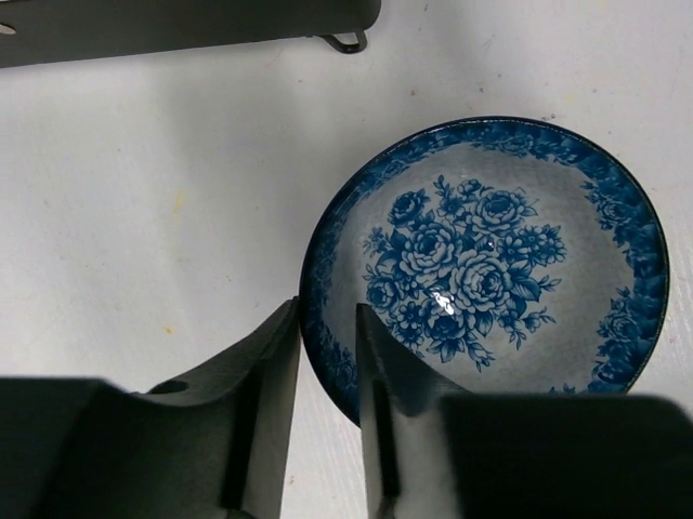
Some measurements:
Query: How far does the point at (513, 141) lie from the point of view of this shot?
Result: From the lens, the point at (513, 141) is about 5.2 inches away.
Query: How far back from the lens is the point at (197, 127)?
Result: The point at (197, 127) is at a depth of 8.8 inches.
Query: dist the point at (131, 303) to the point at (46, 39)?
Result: The real-world distance between the point at (131, 303) and the point at (46, 39) is approximately 5.3 inches.
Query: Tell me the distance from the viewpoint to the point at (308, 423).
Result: The distance from the camera to the point at (308, 423) comes out to 8.9 inches.
